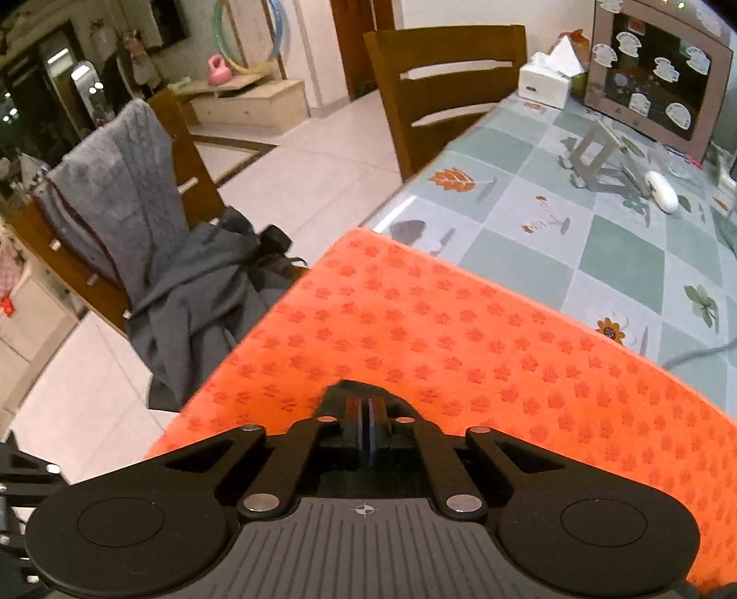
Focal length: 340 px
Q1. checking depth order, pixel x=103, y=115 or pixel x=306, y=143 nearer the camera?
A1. pixel x=306, y=143

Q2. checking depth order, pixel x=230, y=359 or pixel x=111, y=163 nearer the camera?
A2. pixel x=230, y=359

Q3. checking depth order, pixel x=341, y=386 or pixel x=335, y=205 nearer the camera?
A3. pixel x=341, y=386

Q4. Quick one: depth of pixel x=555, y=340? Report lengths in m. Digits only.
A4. 0.234

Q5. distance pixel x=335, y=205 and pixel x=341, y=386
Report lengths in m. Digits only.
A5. 1.501

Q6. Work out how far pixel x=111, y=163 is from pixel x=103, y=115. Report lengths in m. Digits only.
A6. 4.407

